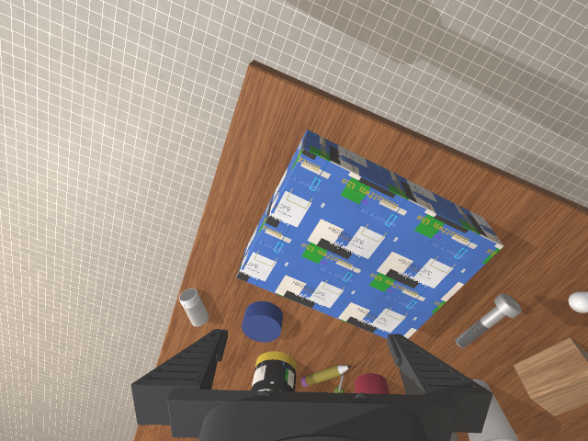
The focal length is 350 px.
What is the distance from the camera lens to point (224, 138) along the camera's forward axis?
3.809 feet

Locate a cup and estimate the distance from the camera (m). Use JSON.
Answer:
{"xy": [493, 423], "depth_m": 0.496}

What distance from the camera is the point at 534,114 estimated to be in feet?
3.44

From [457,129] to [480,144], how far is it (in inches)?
3.72

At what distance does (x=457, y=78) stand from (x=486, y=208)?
0.77m

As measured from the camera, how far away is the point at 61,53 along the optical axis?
106.0 cm

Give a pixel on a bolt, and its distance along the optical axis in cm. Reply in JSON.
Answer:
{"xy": [490, 319], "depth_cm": 46.3}

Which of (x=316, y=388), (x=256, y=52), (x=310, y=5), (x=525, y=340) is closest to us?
(x=525, y=340)

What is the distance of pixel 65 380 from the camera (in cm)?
199.3

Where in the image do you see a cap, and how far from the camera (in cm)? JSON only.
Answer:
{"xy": [262, 322], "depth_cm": 49.0}

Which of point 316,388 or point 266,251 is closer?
point 266,251

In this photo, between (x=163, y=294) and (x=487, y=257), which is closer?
(x=487, y=257)

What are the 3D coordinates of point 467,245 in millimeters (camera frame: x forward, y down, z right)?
(363, 26, 178)

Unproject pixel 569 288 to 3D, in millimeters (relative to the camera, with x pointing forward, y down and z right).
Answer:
(452, 87, 352)

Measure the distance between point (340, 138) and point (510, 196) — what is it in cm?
20.0

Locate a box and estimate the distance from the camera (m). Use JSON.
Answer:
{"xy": [363, 242], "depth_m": 0.370}

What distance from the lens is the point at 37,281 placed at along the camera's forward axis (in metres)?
1.59

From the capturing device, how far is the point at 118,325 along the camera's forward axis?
5.592 ft

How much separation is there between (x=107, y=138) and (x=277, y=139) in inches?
40.83

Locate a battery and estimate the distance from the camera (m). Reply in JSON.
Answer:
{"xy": [194, 307], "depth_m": 0.489}

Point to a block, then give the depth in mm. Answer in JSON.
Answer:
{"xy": [557, 377], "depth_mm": 479}

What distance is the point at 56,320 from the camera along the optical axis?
1718mm

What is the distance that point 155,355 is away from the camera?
1805 mm
